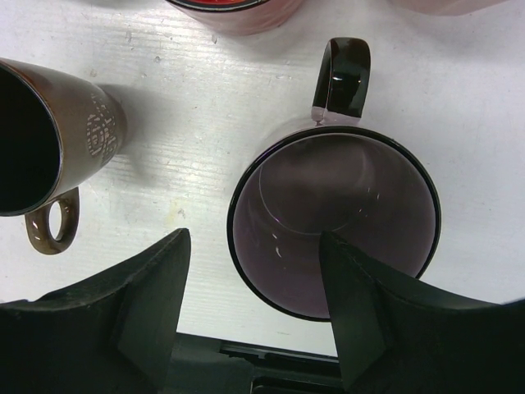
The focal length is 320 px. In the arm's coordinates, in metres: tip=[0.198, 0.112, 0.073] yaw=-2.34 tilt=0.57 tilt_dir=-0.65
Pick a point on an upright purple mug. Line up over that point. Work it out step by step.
Upright purple mug: pixel (332, 222)
Where the gripper would land: (263, 195)
Offset right in the image ≈ 0.048 m
Offset up in the image ≈ -0.019 m
Image right, in the arm's axes = (cos(yaw), sin(yaw)) = (cos(-2.34), sin(-2.34)) = (-0.696, -0.718)
Image up, in the arm's axes = (-sin(yaw), cos(yaw)) = (0.718, -0.696)
Move = offset right × image right + offset up × image up = 0.048 × (-0.696, -0.718) + (-0.019) × (0.718, -0.696) = (-0.047, -0.021) m
Target = tip + move = (0.198, 0.112) + (-0.047, -0.021) = (0.151, 0.091) m
Distance to move = √((-0.047)² + (-0.021)²) = 0.051 m
Already lined up (within 0.02 m)? 0.051 ≥ 0.02, so no
